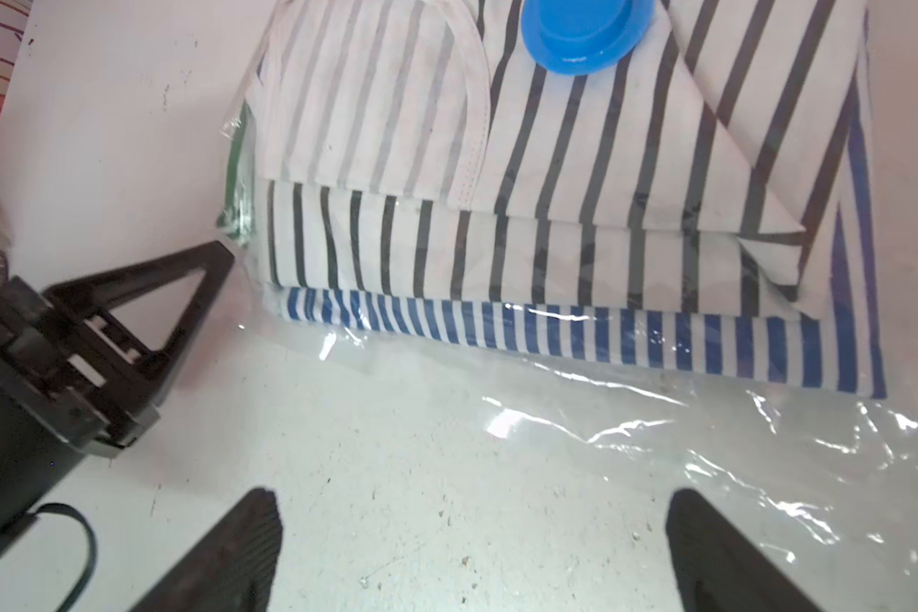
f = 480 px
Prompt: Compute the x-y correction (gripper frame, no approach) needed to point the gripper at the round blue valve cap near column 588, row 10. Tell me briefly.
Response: About 1.7 inches to the right and 3.1 inches up.

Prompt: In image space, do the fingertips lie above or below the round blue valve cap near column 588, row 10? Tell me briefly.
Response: In the image, the fingertips are below the round blue valve cap near column 588, row 10.

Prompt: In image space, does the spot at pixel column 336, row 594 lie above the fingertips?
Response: No.

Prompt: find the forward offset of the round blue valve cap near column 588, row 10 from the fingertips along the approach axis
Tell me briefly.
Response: 5.5 inches ahead.

